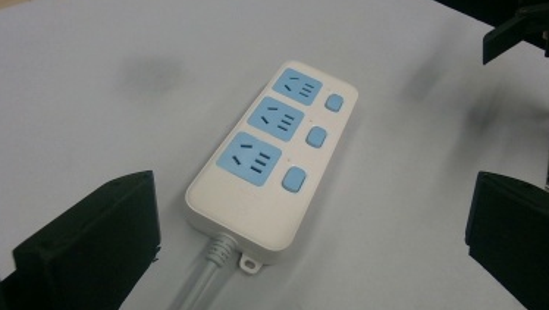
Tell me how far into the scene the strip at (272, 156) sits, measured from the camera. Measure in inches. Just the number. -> 8.5
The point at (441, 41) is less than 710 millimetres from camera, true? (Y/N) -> Y
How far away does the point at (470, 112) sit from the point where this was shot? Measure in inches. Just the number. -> 12.8
